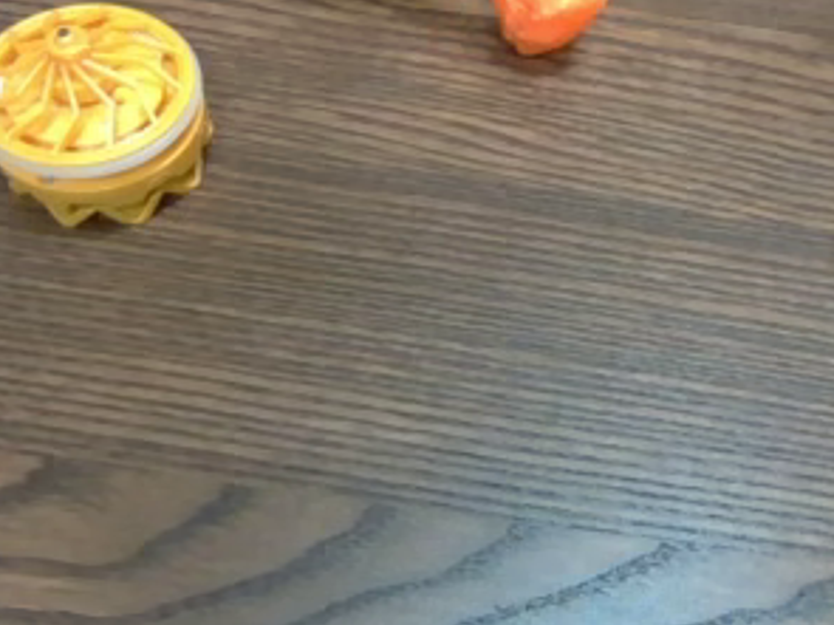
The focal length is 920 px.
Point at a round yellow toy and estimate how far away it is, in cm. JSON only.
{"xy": [89, 114], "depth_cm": 20.2}
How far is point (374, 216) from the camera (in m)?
0.230
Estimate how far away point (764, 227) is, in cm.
24.3
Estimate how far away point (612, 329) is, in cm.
22.3
